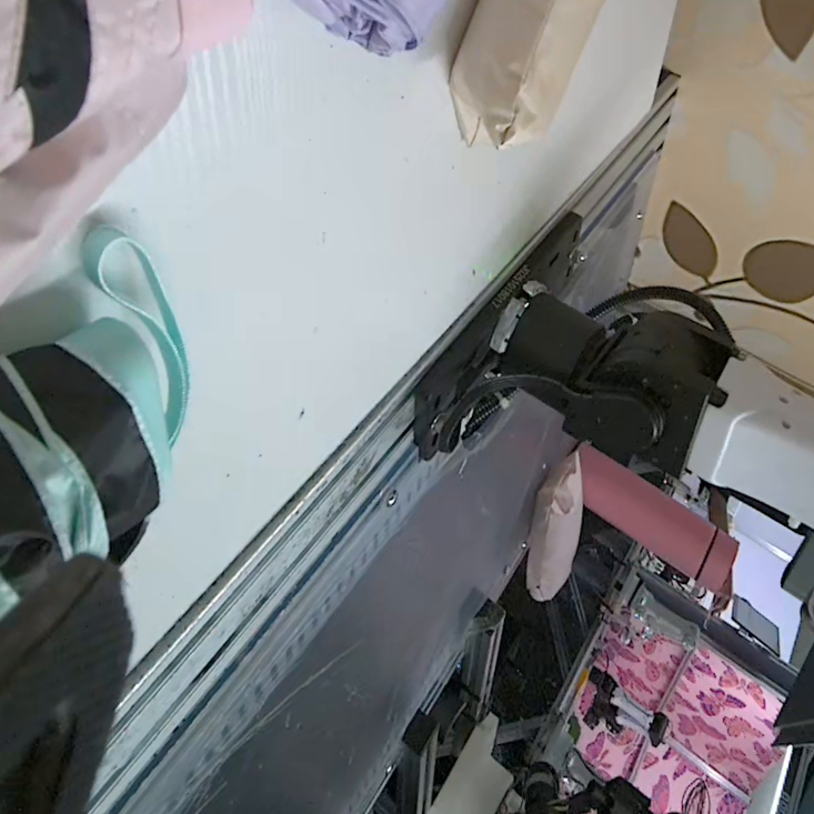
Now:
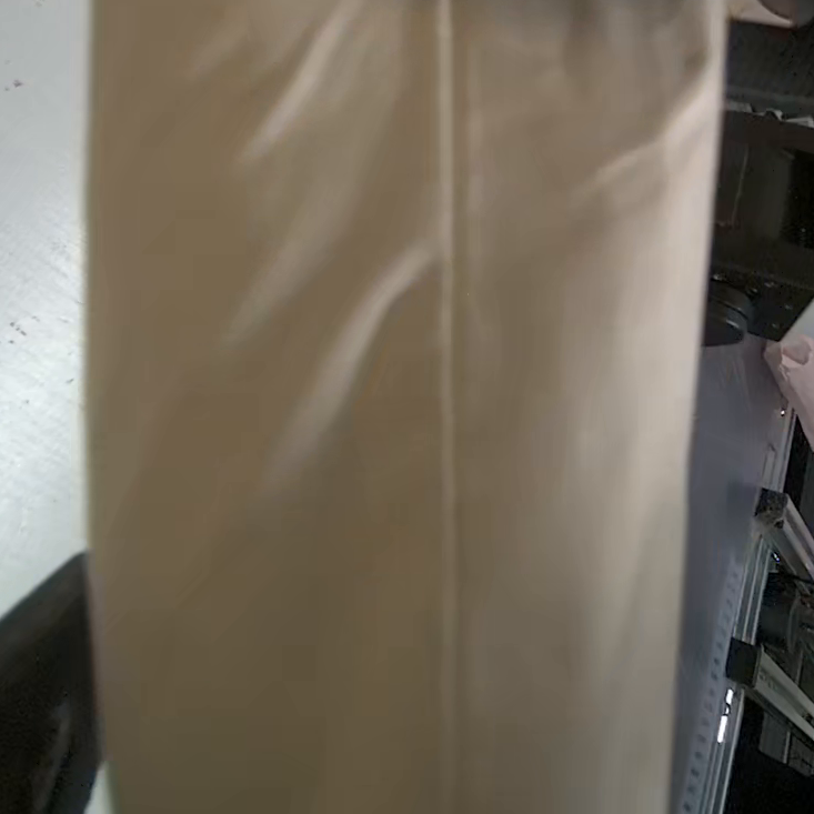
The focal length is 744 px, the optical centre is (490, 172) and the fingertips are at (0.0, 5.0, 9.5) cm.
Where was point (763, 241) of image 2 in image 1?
[682, 367]
